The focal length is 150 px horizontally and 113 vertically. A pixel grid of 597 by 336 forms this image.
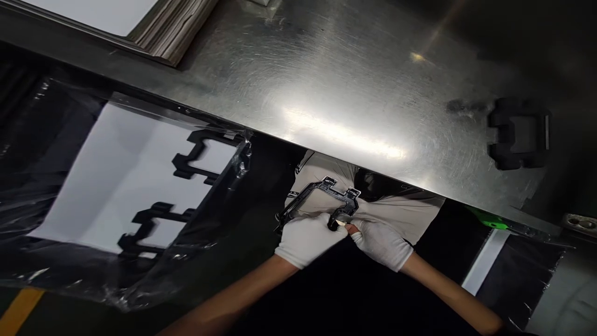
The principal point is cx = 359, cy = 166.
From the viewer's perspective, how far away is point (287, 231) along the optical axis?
29.8cm

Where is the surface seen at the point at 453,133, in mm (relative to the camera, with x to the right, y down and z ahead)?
(183, -86, 296)

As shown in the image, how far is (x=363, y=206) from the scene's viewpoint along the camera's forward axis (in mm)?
406

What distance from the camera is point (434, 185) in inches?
11.70

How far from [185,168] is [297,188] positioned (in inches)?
11.43

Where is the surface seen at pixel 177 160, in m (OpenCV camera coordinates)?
(-0.459, -0.020, 0.384)

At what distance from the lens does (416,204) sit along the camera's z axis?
42.7cm

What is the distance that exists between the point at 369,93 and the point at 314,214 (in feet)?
1.193

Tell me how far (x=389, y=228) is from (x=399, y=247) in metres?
0.049

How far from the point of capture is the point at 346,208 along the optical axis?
14.17 inches

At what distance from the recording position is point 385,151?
0.269m

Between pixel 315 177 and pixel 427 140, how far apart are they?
26.8 cm

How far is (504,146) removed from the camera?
305 mm

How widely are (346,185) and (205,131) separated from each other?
1.299 ft

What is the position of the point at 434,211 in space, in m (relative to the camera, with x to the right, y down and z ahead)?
(0.222, 0.173, 0.447)

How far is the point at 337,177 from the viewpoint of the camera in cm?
38.8

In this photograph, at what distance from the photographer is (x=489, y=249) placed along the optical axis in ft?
2.224

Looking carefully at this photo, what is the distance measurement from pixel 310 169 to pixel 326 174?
4.5 cm
